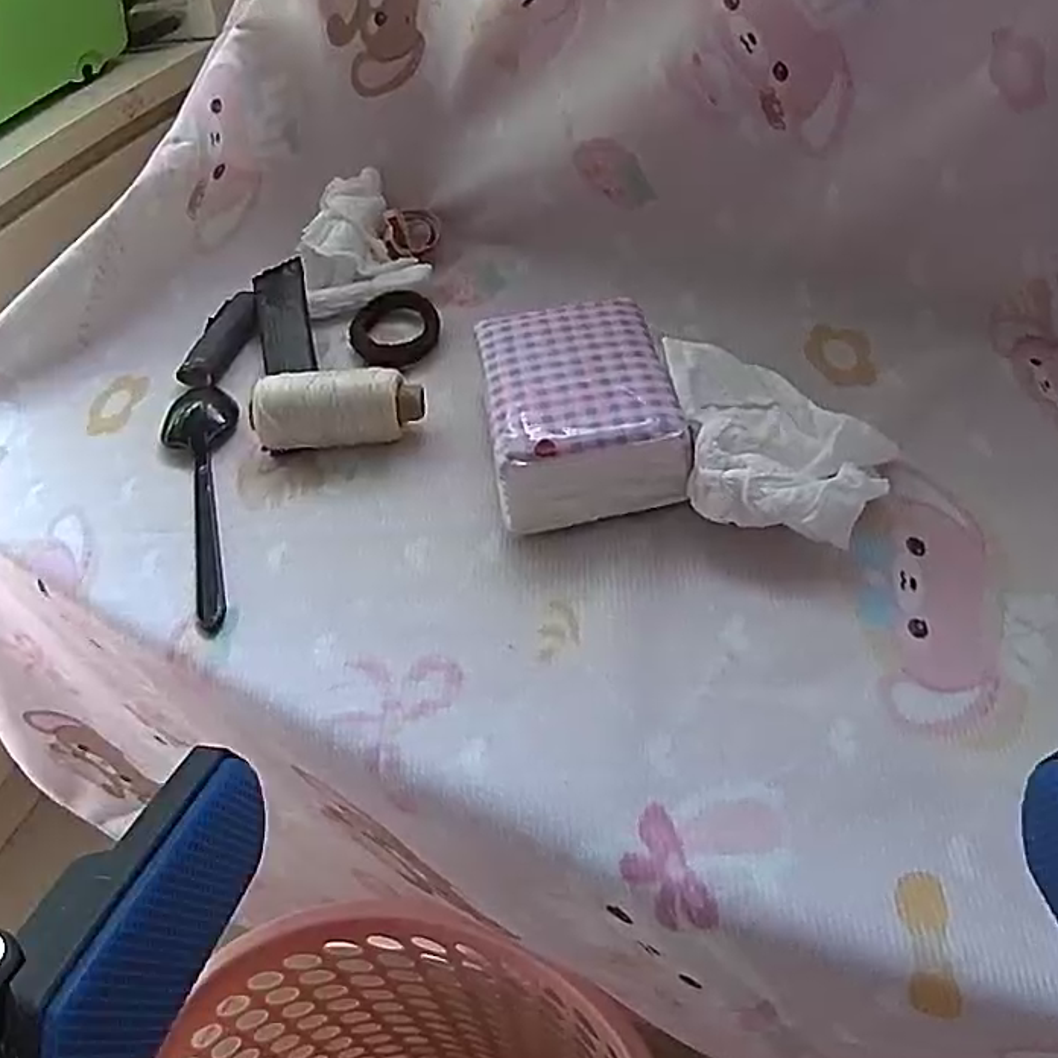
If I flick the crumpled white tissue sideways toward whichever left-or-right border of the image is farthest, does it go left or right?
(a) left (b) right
(a)
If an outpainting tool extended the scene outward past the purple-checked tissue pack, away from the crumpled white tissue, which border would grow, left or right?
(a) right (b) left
(b)
